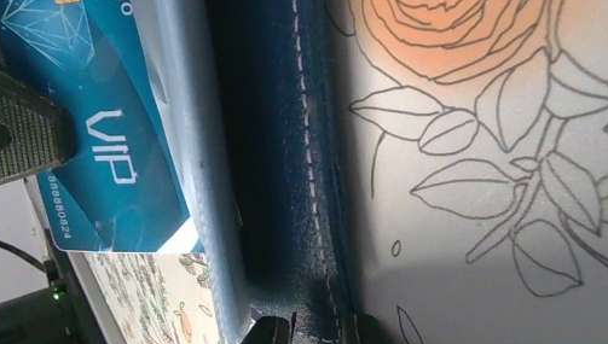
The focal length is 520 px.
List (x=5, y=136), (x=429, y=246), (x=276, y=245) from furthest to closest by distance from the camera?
1. (x=5, y=136)
2. (x=276, y=245)
3. (x=429, y=246)

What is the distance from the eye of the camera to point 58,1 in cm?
12.9

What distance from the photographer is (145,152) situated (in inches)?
5.35

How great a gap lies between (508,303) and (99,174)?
0.11 meters

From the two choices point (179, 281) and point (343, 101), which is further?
point (179, 281)

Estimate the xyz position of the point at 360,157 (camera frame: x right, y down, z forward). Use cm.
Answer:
(0.9, -0.2, 8.5)

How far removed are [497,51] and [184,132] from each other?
0.06m

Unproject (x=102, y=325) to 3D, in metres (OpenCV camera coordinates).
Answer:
(-0.152, 0.116, 0.396)

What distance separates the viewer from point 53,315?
433 mm

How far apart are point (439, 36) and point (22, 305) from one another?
0.46m

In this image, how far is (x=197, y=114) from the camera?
0.323 feet

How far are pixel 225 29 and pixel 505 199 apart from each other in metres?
0.06

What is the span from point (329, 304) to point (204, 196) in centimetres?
3.2

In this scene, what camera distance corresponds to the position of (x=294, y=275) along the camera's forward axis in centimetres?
10.3

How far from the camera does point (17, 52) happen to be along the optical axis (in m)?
0.14

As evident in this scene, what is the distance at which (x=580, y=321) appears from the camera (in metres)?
0.06

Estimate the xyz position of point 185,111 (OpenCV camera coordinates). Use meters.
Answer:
(-0.022, -0.011, 0.098)

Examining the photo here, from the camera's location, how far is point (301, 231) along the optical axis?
0.10 metres

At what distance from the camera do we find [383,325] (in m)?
0.09

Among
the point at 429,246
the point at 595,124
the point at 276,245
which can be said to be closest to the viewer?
the point at 595,124

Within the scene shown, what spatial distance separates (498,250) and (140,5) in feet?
0.29

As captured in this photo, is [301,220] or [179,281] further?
[179,281]

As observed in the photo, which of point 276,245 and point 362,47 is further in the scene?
point 276,245
